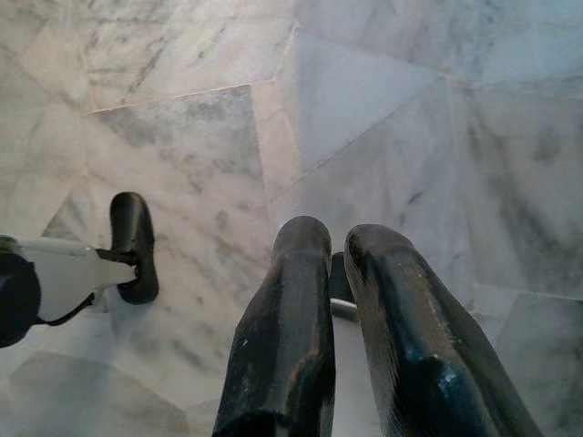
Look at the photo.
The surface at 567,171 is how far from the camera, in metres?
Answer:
0.595
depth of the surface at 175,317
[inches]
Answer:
25.6
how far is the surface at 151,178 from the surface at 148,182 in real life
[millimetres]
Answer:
8
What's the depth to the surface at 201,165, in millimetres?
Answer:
636
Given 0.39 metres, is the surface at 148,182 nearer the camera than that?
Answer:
No.
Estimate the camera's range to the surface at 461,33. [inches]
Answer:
23.5
